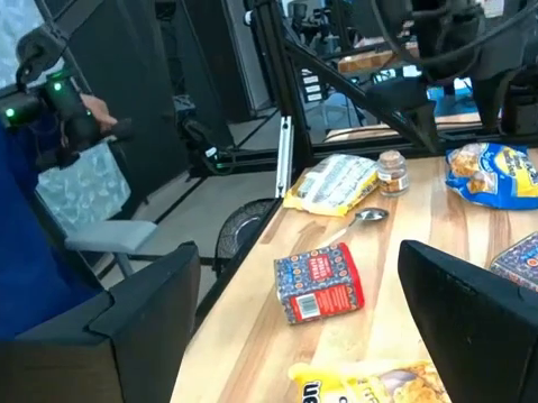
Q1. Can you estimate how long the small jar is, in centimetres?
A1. Roughly 6.5 centimeters.

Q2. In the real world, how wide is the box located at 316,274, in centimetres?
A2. It measures about 8.0 centimeters.

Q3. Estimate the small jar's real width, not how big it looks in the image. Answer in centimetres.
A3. roughly 3.9 centimeters

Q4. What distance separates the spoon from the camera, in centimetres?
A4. That's 49.5 centimeters.

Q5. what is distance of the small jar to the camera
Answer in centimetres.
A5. The depth is 52.5 centimeters.

